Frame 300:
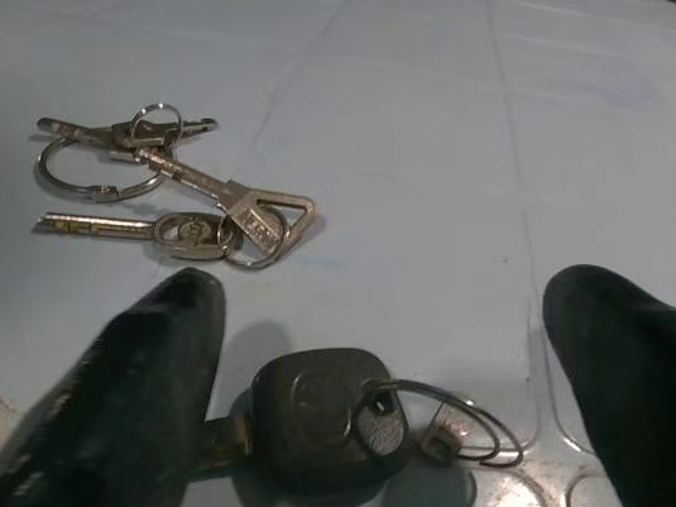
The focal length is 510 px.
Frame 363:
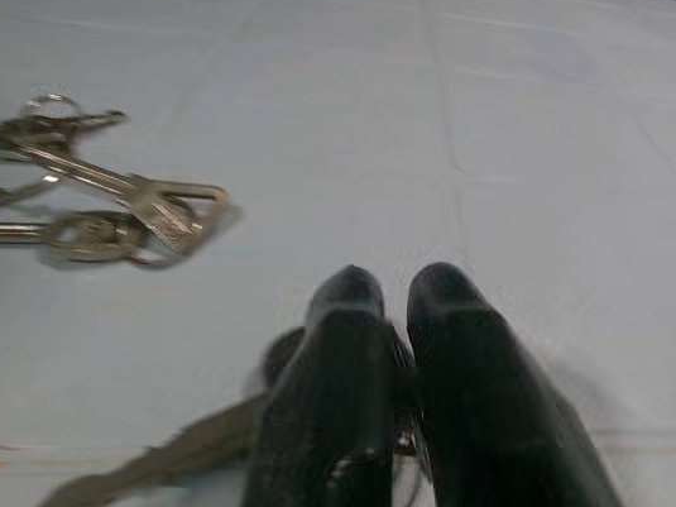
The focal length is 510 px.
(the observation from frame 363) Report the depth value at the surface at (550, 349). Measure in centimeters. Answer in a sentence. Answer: As far as I can tell, the surface at (550, 349) is 13.7cm from the camera.
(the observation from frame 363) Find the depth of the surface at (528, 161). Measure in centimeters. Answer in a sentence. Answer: Looking through the camera, the surface at (528, 161) is about 21.7cm away.
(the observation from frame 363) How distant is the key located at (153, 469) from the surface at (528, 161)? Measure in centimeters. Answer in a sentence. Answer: From the surface at (528, 161) to the key located at (153, 469) it is 18.5cm.
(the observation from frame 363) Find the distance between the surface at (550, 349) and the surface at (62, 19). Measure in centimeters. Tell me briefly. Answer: Straight-line distance, the surface at (550, 349) to the surface at (62, 19): 25.8cm.
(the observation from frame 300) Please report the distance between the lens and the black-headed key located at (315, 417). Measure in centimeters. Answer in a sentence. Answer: Looking through the camera, the black-headed key located at (315, 417) is about 10.2cm away.
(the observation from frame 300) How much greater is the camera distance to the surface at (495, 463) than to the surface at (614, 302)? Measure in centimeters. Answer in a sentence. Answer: Relative to the surface at (614, 302), the surface at (495, 463) is further back by 3.3cm.
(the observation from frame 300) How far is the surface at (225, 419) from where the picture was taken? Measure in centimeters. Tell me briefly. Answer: The surface at (225, 419) sits 10.9cm from the camera.
